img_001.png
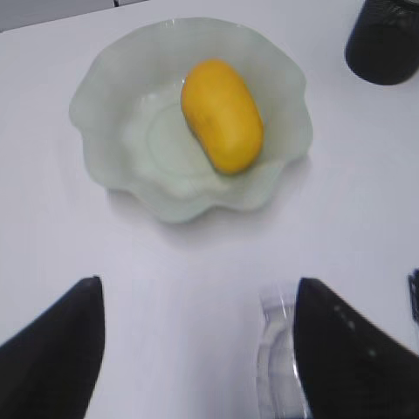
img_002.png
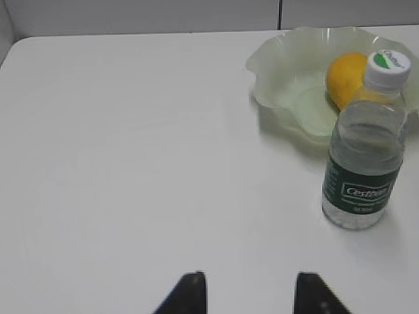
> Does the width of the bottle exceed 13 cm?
no
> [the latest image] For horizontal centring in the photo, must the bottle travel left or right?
left
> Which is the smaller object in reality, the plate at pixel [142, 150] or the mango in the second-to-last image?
mango
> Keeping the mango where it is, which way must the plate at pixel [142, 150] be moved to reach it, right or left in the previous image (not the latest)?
right
